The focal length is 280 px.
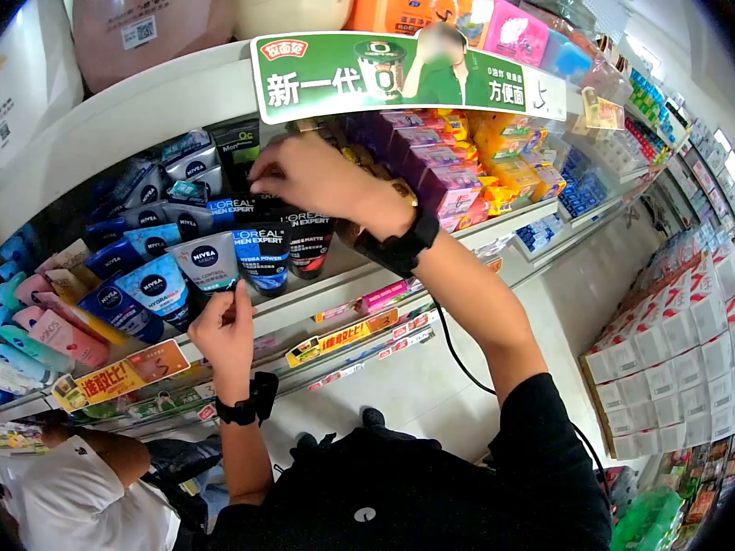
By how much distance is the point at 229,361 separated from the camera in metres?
0.279

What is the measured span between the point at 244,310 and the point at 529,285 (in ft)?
7.183

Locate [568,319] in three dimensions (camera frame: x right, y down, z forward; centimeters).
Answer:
(151.6, 32.7, 172.2)

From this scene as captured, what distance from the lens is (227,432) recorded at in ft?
0.979

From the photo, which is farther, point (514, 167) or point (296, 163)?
point (514, 167)

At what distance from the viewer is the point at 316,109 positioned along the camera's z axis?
120 mm

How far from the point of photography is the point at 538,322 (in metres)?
1.592

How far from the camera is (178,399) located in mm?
524

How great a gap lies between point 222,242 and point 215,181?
108 millimetres

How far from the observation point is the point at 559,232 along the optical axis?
1596mm

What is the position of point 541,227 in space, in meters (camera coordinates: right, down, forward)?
(1.078, -0.296, 1.489)

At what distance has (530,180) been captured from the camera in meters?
0.524

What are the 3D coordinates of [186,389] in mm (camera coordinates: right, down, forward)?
(-429, 273, 530)

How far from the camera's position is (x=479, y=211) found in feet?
1.528

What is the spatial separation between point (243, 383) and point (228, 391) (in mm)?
23

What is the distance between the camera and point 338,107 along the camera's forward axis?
0.407 feet

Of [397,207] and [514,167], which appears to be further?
[514,167]

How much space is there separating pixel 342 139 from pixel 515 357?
1.500 ft

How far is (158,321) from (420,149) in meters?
0.434

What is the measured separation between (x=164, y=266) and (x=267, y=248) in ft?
0.387
